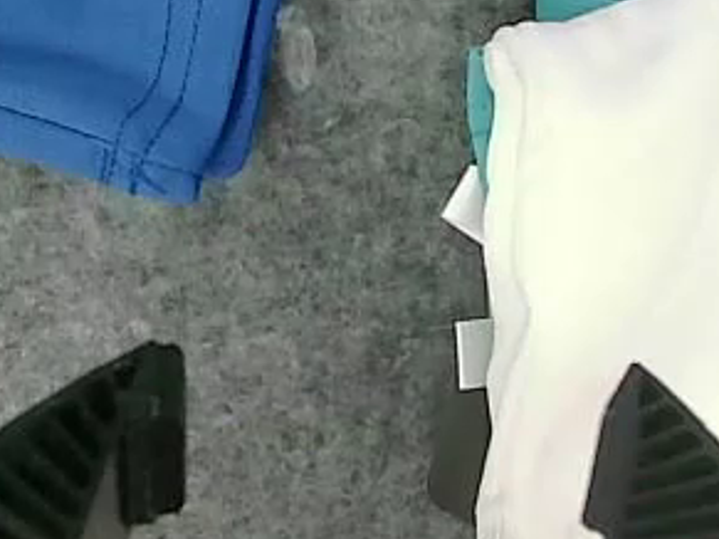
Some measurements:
<question>Guess how far point 273,92 is from the lens. Measure in mm. Format: JSON</question>
<answer>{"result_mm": 237}</answer>
<question>Guess how far point 206,359 is from the lens. Measure in mm. Format: JSON</question>
<answer>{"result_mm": 255}</answer>
<question>Guess how far point 517,478 is from the lens. Measure in mm. Format: JSON</question>
<answer>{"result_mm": 217}</answer>
<question>Guess how far point 670,381 is from the lens. Measure in mm. Format: JSON</question>
<answer>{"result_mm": 208}</answer>
